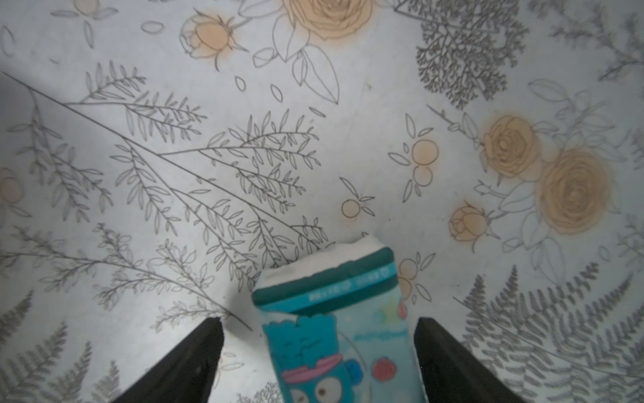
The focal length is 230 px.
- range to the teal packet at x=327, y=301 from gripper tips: 25 millimeters.
